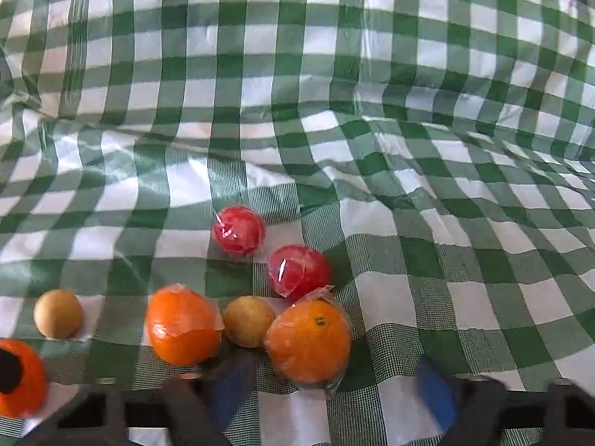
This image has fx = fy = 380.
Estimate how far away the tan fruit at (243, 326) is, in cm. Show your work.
Real size: about 2.5 cm
Edge pixels: (236, 344), (256, 296)
Apparent size = sqrt((256 - 236)^2 + (344 - 296)^2) = 52 px
Depth = focal length * real size / apparent size = 380 * 2.5 / 52 = 18.3 cm
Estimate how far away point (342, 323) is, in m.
0.16
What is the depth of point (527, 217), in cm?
28.3
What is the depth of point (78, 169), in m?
0.26
